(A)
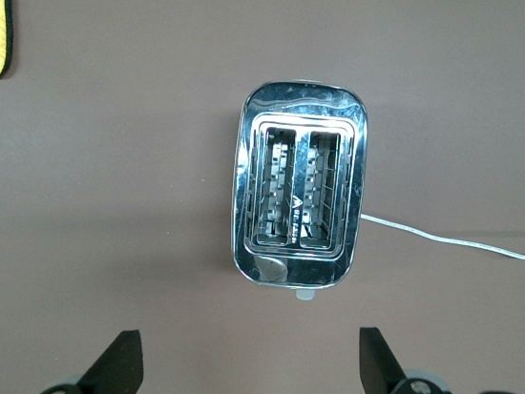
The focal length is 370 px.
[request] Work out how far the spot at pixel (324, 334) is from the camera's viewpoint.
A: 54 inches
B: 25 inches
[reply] B
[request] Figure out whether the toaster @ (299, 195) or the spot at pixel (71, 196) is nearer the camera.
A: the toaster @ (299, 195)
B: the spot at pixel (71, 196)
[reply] A
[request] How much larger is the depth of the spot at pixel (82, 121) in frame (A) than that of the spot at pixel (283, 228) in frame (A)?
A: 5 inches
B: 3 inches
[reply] A
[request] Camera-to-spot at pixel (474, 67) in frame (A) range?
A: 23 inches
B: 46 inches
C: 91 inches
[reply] A
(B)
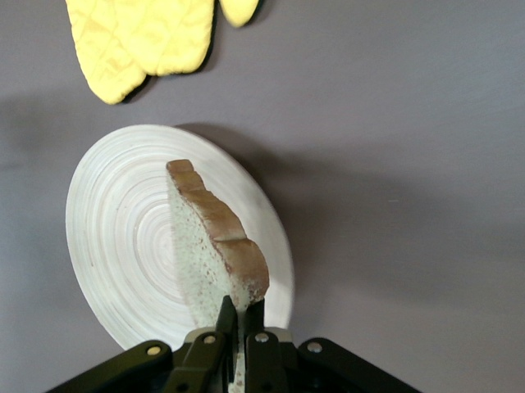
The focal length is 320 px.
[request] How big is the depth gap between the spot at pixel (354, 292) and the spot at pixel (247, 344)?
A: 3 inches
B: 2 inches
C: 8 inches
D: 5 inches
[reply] C
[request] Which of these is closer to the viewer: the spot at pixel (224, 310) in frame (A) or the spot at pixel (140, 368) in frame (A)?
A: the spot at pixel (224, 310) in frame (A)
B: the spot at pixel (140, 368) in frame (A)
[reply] B
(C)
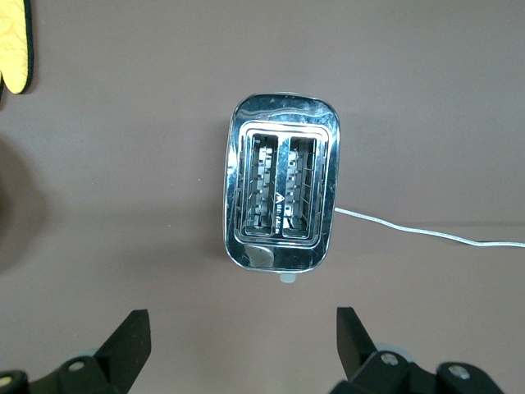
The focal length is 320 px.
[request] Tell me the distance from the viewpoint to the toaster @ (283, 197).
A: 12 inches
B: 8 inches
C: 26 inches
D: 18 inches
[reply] D
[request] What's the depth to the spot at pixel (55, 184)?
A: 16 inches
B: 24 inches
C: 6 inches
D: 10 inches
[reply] B
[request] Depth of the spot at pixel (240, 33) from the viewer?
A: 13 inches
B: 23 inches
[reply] B
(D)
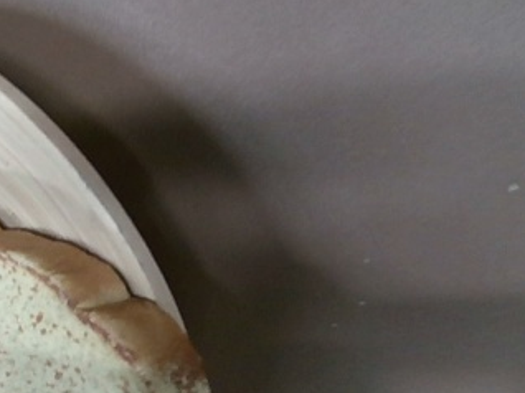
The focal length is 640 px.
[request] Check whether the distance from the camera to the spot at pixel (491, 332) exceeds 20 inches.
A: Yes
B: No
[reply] B
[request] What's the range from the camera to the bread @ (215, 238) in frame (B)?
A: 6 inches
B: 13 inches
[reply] A
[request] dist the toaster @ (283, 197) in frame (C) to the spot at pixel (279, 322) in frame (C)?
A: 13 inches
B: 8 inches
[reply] A
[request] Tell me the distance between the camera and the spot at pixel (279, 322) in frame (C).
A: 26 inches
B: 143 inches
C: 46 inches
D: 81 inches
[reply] A
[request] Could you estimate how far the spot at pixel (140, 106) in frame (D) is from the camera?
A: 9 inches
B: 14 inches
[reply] A
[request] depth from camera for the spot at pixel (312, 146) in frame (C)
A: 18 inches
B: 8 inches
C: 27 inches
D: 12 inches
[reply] A
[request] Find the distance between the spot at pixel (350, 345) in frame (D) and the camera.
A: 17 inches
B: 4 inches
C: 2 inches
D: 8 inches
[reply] D
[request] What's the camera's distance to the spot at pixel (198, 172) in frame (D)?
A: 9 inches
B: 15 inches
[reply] A
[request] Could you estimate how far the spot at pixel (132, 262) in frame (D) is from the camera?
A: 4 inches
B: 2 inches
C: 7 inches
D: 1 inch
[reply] C
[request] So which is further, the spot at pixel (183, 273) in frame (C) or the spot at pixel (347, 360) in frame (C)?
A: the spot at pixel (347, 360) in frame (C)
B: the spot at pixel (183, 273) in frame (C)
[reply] B
